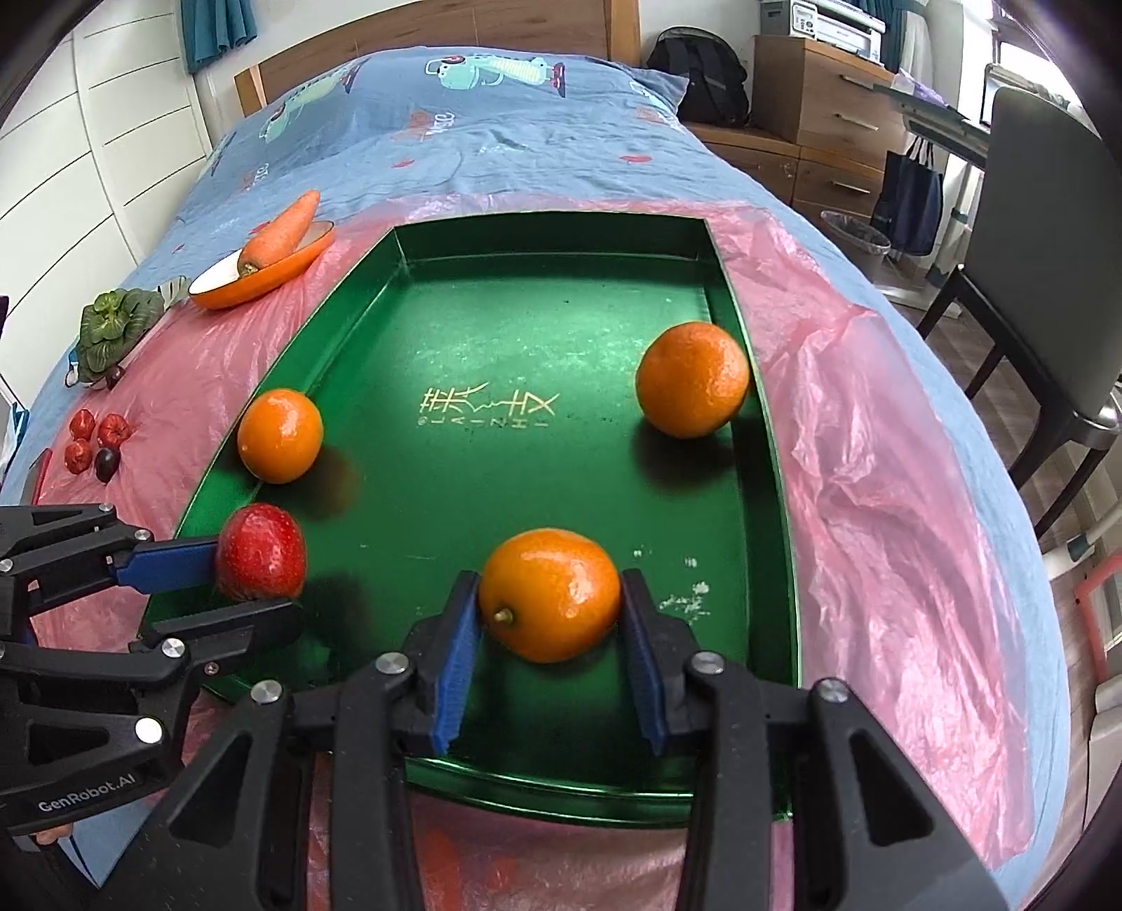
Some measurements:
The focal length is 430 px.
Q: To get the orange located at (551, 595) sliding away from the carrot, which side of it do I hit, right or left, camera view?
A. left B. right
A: A.
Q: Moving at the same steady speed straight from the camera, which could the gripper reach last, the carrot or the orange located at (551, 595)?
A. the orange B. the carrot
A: B.
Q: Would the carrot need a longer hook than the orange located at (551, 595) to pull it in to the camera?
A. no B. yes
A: B.
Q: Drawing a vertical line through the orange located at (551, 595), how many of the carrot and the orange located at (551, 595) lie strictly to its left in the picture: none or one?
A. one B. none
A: A.
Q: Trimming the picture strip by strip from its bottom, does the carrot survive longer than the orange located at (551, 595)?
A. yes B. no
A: A.
